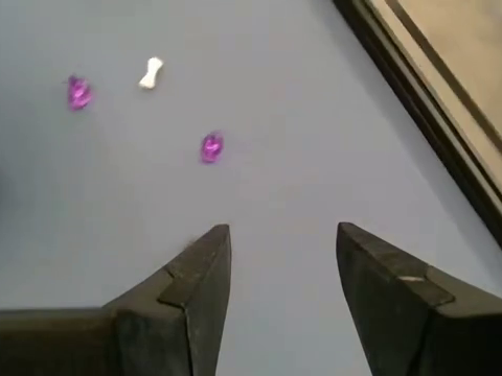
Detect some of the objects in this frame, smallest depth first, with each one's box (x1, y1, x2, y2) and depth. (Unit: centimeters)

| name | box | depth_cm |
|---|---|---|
| shiny purple wrapped candy | [68, 75, 93, 111] | 23.8 |
| shiny purple wrapped candy | [201, 132, 224, 164] | 24.7 |
| small white bone-shaped object | [139, 57, 163, 89] | 25.8 |

